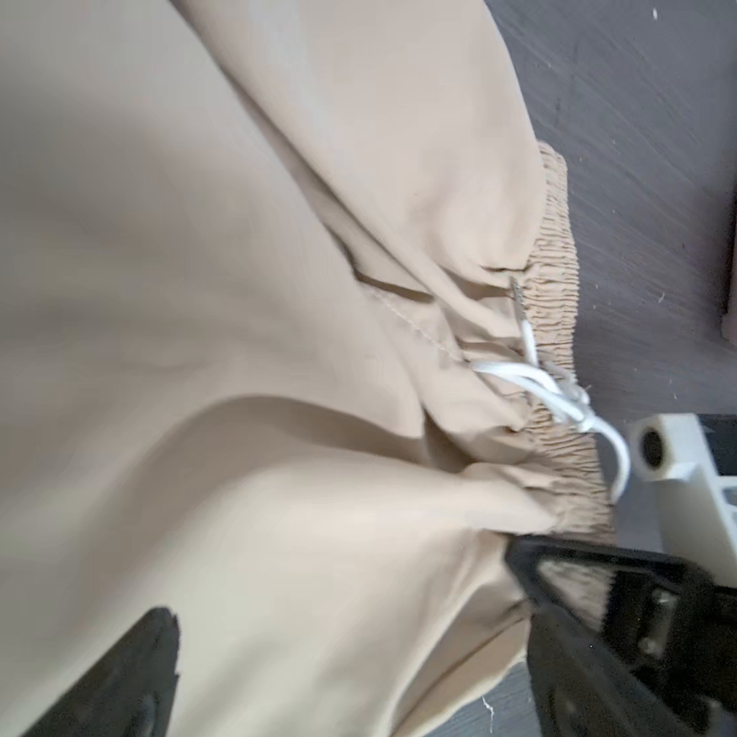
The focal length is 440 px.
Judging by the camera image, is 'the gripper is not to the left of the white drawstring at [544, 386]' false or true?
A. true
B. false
B

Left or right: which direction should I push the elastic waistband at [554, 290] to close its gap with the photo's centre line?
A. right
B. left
B

